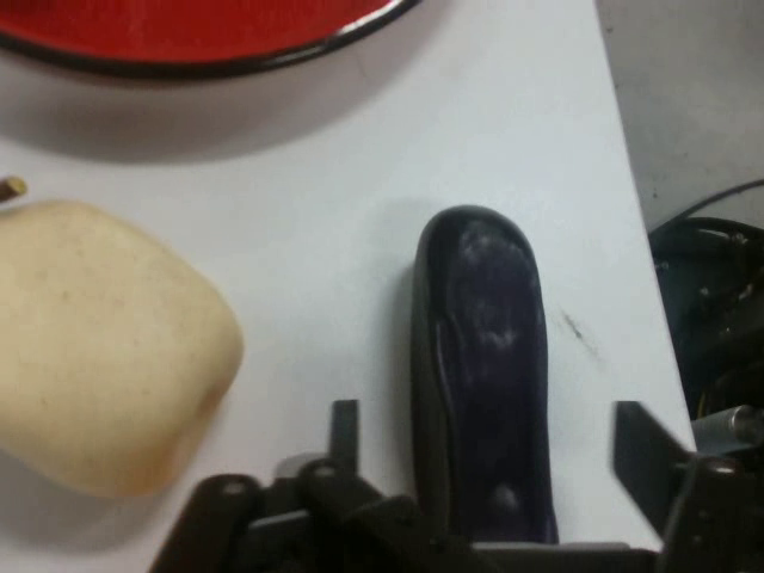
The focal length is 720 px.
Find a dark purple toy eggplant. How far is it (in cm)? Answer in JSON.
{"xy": [479, 337], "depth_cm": 21.6}
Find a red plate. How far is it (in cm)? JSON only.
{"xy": [136, 38], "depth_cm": 26.1}
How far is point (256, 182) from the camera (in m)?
0.26
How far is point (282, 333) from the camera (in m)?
0.24
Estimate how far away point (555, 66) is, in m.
0.28
